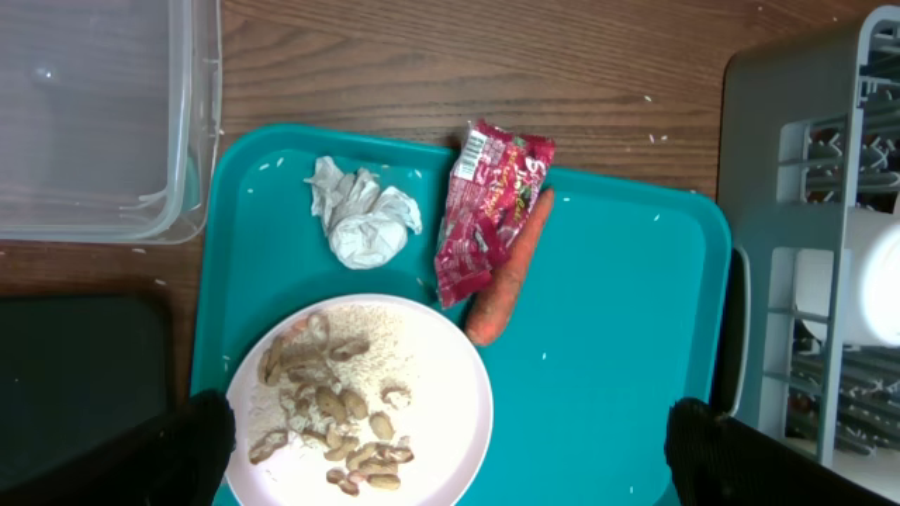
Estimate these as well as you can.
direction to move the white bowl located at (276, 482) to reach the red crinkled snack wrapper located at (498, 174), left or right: right
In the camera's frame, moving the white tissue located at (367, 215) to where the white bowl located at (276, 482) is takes 2.7 in to the left, 7.3 in down and 0.7 in forward.
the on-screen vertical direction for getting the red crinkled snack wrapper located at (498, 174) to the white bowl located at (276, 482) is down
